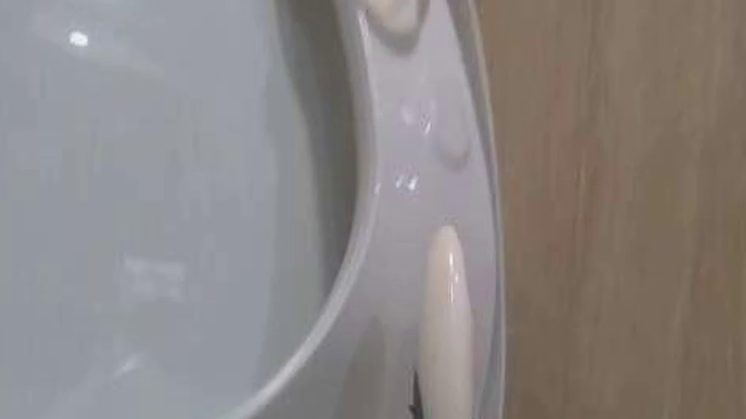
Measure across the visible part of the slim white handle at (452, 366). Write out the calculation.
Physical span ≈ 1.9 cm
Edges: (416, 366), (474, 366)
Span in the image = 474 − 416 = 58 px
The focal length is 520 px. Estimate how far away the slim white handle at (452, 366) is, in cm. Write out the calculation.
Depth = focal length × physical span / span in the image = 520 × 1.9 / 58 = 17.0 cm
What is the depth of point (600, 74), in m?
0.534
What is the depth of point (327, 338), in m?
0.219
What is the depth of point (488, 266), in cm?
28.4
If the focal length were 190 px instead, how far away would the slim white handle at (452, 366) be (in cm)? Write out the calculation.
Depth = focal length × physical span / span in the image = 190 × 1.9 / 58 = 6.2 cm
